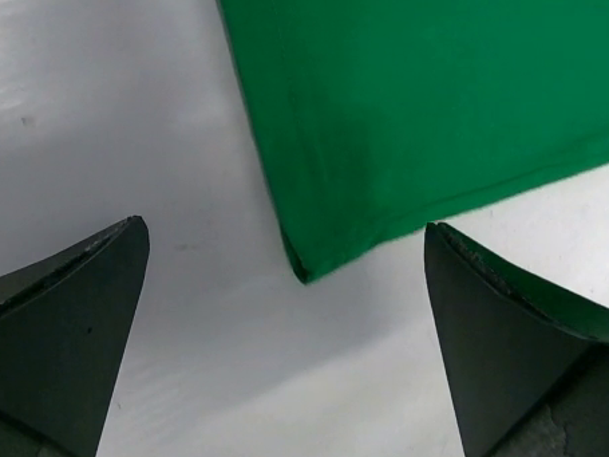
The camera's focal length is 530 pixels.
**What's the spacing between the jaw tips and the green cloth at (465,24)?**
I'd put it at 9.3 cm.

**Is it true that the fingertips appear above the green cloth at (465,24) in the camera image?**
No.

